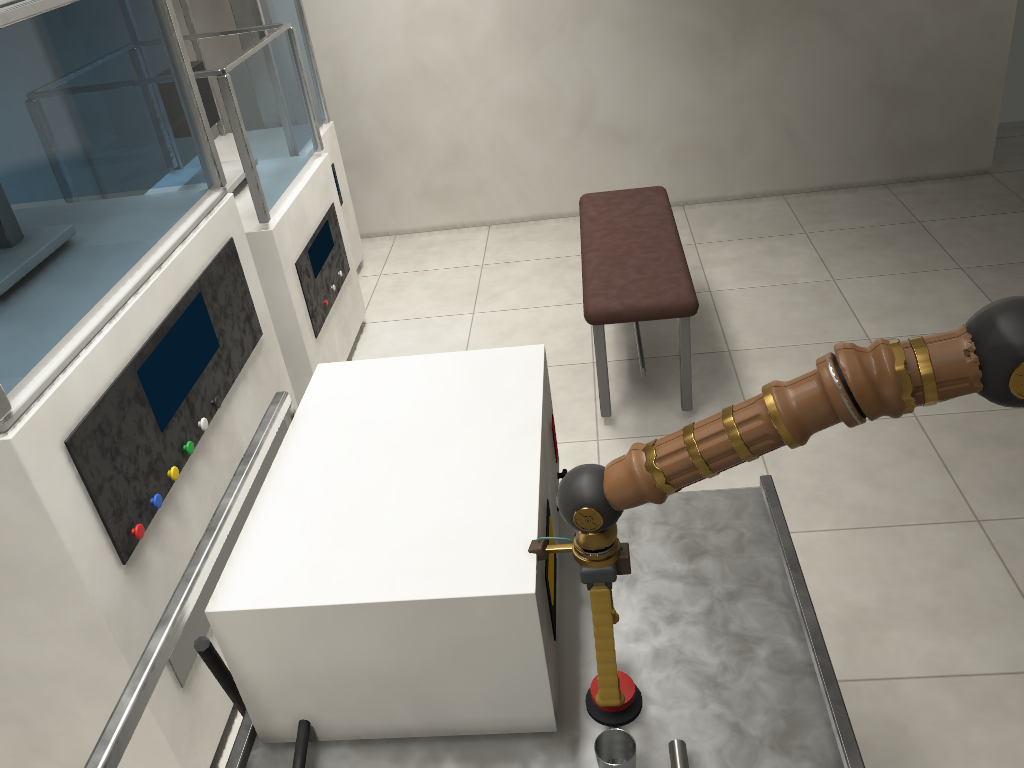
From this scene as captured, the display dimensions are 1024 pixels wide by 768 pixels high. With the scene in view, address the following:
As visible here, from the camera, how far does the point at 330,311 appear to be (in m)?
4.02

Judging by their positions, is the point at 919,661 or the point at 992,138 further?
the point at 992,138

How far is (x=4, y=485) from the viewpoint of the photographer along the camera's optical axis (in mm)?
1756

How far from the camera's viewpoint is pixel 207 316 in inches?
100.08

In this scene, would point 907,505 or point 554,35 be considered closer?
point 907,505

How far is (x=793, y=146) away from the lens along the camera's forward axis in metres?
5.24

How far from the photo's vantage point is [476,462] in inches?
59.05

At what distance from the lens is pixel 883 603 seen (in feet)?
8.58

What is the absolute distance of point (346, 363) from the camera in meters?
1.85

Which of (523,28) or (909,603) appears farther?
(523,28)

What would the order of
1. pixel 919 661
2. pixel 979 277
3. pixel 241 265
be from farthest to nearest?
pixel 979 277
pixel 241 265
pixel 919 661

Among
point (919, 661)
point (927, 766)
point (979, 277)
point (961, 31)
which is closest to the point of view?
point (927, 766)

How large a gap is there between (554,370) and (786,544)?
7.883 feet

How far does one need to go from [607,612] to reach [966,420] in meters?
2.55

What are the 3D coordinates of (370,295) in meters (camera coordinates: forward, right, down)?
(4.921, -0.783, -0.490)

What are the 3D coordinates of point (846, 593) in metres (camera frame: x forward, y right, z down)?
(2.665, 1.003, 0.628)

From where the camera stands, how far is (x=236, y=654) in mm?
1323

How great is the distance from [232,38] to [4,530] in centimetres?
400.1

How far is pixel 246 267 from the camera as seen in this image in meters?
2.89

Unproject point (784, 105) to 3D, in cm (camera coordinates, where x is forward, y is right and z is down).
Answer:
(511.4, 156.8, -160.2)

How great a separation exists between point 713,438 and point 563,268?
12.613 feet

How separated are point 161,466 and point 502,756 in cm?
127.9

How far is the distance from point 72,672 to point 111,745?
1173 mm
